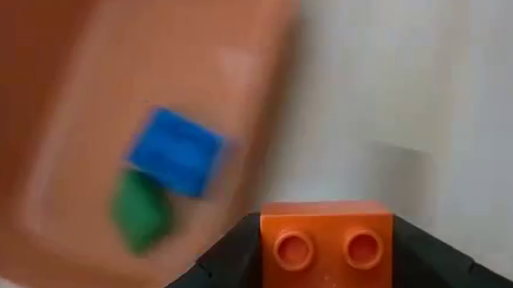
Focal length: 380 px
Q: What gripper opening do I need for the green block @ (142,211) in centimetres? Format: JSON
A: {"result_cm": 2.8}
Q: Say which is more distant from the camera: the blue block @ (176,152) or the orange bowl. Format: JSON
A: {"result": "orange bowl"}
Q: Which one's further back, the small orange brick or the green block @ (142,211)? Format: JSON
A: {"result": "green block"}
